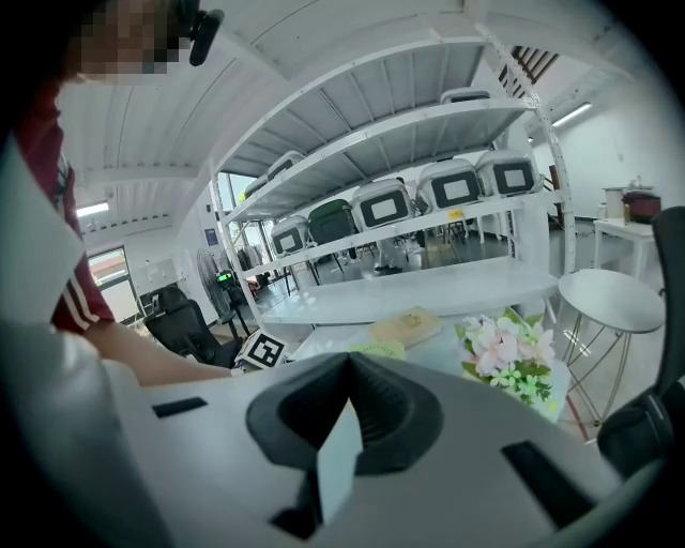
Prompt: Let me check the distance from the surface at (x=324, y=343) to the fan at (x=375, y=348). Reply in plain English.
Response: About 1.27 m apart.

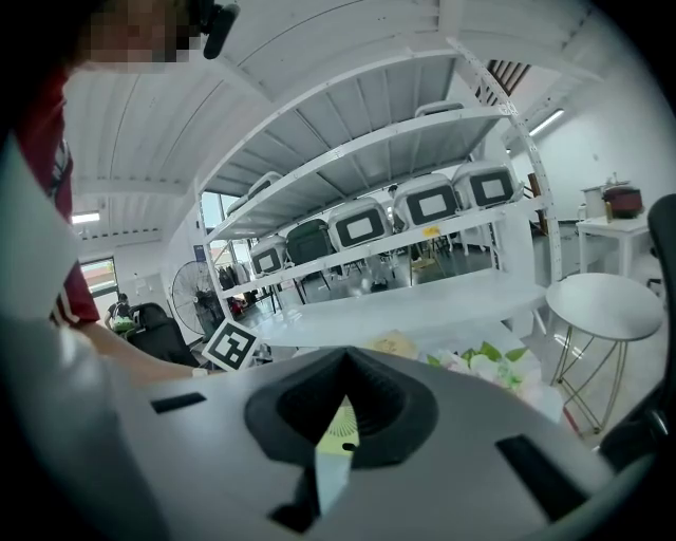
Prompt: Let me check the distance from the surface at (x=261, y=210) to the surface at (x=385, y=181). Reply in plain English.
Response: About 0.90 m apart.

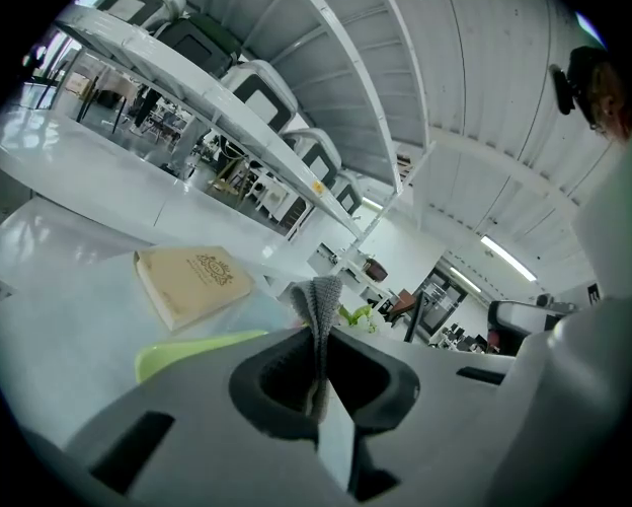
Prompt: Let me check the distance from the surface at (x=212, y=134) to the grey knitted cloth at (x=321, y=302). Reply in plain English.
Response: About 5.63 m apart.

